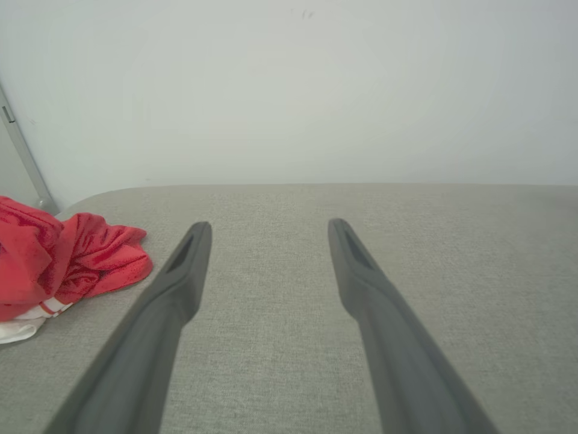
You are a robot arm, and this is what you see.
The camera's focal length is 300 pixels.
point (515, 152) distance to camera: 61.4 cm
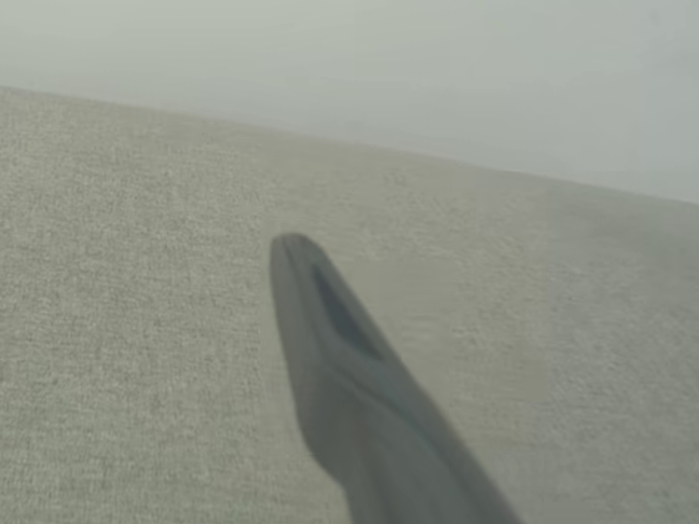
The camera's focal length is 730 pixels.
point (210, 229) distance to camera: 33.7 cm
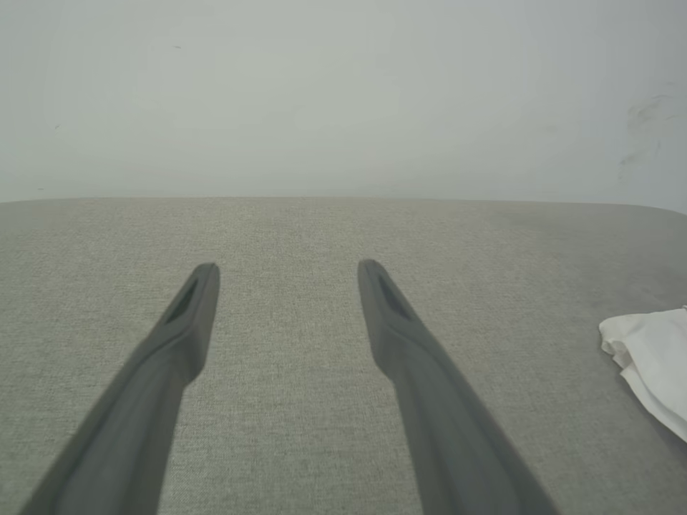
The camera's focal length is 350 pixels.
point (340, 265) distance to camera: 32.3 cm
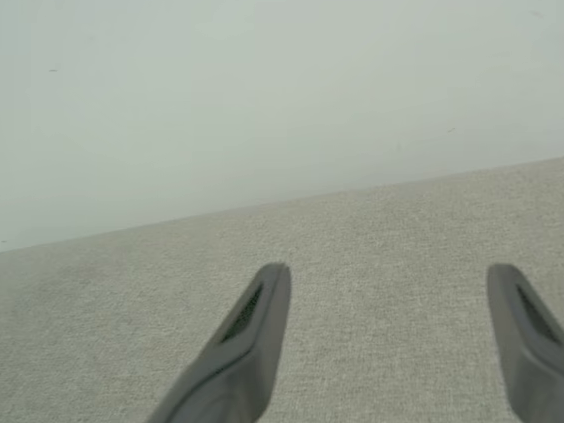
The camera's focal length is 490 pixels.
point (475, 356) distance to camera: 23.8 cm
